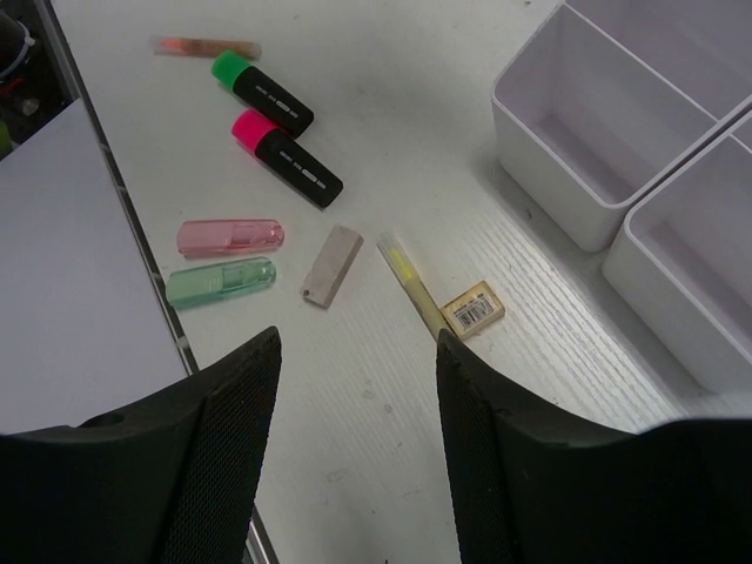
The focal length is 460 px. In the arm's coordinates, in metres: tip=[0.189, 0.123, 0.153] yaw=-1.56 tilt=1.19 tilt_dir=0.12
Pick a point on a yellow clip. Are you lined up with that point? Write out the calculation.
Yellow clip: at (410, 274)
Going straight down, the gripper lands at: (428, 380)
Offset right in the picture ≈ -0.008 m
Offset up in the picture ≈ 0.066 m
Picture right, in the arm's axes = (cos(yaw), sin(yaw)) = (cos(-1.56), sin(-1.56)) = (0.011, -1.000)
Picture up, in the arm's axes = (-sin(yaw), cos(yaw)) = (1.000, 0.011)
Move = offset right × picture right + offset up × picture up = -0.008 × (0.011, -1.000) + 0.066 × (1.000, 0.011) = (0.066, 0.009) m
New position = tip + move = (0.189, 0.123) + (0.066, 0.009) = (0.255, 0.132) m
Distance to move = √(0.066² + 0.009²) = 0.067 m
Lined up (within 0.02 m)? 0.067 ≥ 0.02, so no
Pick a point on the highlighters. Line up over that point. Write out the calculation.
Highlighters: at (290, 160)
Going straight down, the gripper lands at: (428, 380)
Offset right in the picture ≈ -0.093 m
Offset up in the picture ≈ 0.158 m
Picture right, in the arm's axes = (cos(yaw), sin(yaw)) = (cos(-1.56), sin(-1.56)) = (0.011, -1.000)
Picture up, in the arm's axes = (-sin(yaw), cos(yaw)) = (1.000, 0.011)
Move = offset right × picture right + offset up × picture up = -0.093 × (0.011, -1.000) + 0.158 × (1.000, 0.011) = (0.157, 0.095) m
New position = tip + move = (0.189, 0.123) + (0.157, 0.095) = (0.346, 0.218) m
Distance to move = √(0.157² + 0.095²) = 0.184 m
Lined up before the move (within 0.02 m)? 0.184 ≥ 0.02, so no
